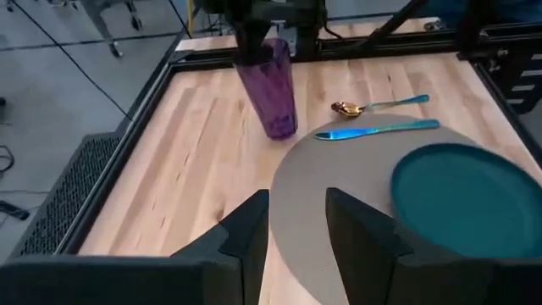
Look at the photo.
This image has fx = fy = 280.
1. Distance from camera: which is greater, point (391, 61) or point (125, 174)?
point (391, 61)
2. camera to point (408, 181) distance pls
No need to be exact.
430 mm
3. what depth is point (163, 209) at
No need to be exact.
471 mm
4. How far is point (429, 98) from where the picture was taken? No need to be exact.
568 mm
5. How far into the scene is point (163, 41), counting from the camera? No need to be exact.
2925 mm
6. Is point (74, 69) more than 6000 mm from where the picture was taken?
no
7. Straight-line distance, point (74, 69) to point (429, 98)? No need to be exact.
3280 mm
